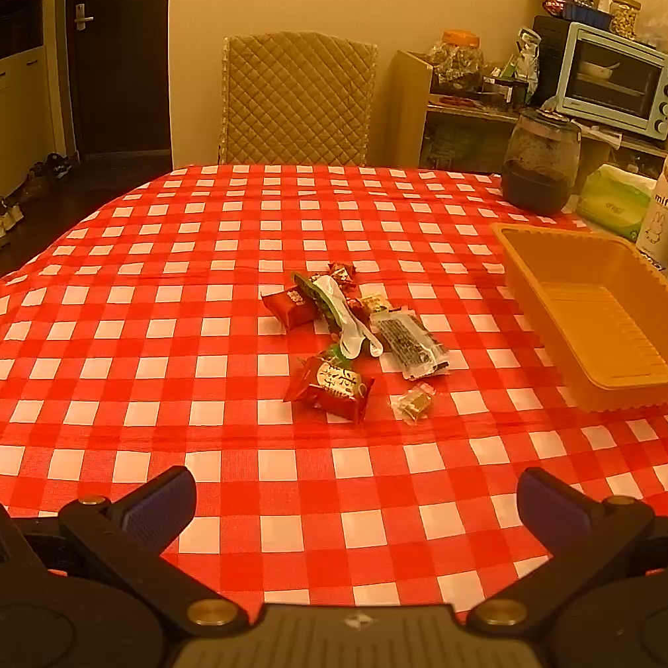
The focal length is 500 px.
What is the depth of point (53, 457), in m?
0.324
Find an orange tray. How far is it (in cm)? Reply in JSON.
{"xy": [622, 336], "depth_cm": 51.7}
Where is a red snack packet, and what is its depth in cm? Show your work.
Position in the image: (324, 384)
Endpoints: (297, 371), (368, 392)
Size in the image = sqrt((368 - 297)**2 + (392 - 371)**2) = 74 px
True size ~ 6.0 cm
Distance = focal length * true size / size in the image = 500 * 6.0 / 74 = 40.5 cm
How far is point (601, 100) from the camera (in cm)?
123.0
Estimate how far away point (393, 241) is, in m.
0.626
